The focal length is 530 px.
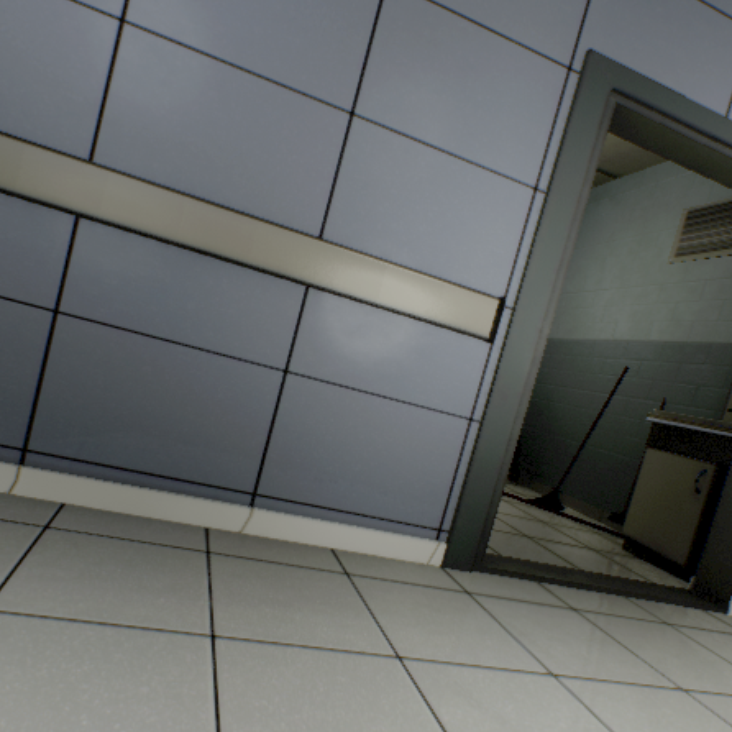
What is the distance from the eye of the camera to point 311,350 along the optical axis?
6.58ft

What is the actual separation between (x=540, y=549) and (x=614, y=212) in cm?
391

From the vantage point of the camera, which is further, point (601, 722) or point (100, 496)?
point (100, 496)

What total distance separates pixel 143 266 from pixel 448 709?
5.32 ft

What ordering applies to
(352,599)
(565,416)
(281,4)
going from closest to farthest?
(352,599), (281,4), (565,416)

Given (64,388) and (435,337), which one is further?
(435,337)

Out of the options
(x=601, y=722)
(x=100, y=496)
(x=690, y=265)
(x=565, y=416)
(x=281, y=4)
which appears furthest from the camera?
(x=565, y=416)

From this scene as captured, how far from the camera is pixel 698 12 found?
8.04ft

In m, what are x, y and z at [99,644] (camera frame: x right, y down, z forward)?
(-0.58, 0.60, 1.05)

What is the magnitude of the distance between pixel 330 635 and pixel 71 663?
65 cm

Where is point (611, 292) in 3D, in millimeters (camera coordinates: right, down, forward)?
(2327, -676, 5313)

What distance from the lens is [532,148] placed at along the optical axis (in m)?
2.25

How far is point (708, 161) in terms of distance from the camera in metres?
2.63

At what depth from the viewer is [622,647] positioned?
1.90 metres

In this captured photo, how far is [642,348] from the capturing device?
15.7ft

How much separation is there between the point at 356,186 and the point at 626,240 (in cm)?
418

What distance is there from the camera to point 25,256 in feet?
5.52

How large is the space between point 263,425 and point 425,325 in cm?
76

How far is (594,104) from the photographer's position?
2.29 metres

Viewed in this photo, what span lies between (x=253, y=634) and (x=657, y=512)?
10.0ft

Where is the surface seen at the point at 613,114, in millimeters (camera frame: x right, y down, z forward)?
(1046, -1071, 2429)

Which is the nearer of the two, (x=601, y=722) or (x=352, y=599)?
(x=601, y=722)

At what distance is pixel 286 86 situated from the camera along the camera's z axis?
1.92 metres
